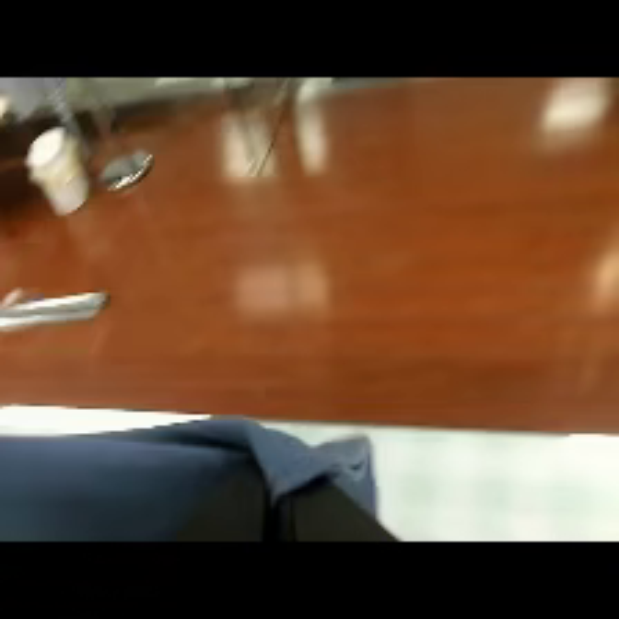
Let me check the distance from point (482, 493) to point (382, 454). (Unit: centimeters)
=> 12 cm
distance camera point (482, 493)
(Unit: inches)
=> The depth is 27 in.
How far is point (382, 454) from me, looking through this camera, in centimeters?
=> I'd say 75 cm.
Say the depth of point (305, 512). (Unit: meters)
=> Estimated at 0.15 m.
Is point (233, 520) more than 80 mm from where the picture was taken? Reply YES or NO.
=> YES
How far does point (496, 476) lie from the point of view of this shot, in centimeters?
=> About 70 cm from the camera.
